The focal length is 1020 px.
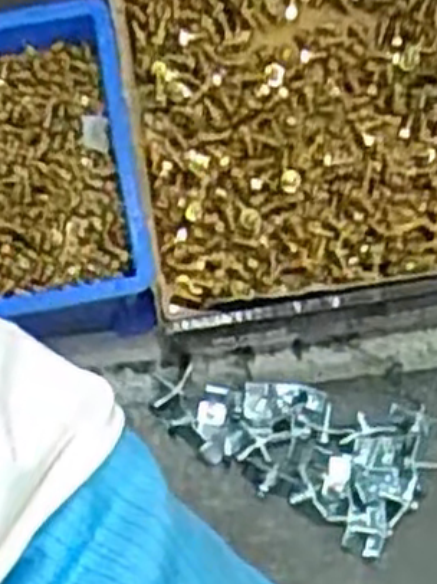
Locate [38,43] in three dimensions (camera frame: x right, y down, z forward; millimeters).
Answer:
(-81, -111, 477)

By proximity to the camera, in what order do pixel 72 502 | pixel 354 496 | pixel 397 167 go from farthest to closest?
pixel 397 167
pixel 354 496
pixel 72 502

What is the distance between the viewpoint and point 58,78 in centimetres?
47.0

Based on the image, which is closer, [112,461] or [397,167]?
[112,461]

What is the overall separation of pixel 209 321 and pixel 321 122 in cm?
13.1

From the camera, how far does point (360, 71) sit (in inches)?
19.78

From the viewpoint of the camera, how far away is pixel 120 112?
457mm

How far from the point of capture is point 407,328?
466 millimetres

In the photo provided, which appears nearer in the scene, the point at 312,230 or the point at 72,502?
the point at 72,502

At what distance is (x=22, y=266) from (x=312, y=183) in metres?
0.137

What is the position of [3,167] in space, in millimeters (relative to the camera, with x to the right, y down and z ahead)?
(-95, -54, 462)

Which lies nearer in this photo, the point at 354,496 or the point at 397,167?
the point at 354,496

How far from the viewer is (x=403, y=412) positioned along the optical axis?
0.452 metres

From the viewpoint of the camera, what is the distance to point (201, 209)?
0.473 metres

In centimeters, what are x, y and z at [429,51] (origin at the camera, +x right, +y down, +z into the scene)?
(10.0, -11.3, 50.3)

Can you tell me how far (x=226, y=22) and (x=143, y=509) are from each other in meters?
0.281

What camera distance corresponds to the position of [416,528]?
434 millimetres

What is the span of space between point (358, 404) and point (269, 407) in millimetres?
42

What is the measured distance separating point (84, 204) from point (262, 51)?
126mm

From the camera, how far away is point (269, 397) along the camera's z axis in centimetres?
44.4

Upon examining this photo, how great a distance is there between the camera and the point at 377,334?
0.466m

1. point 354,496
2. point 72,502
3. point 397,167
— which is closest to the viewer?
point 72,502

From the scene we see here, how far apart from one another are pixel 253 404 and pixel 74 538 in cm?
17.3
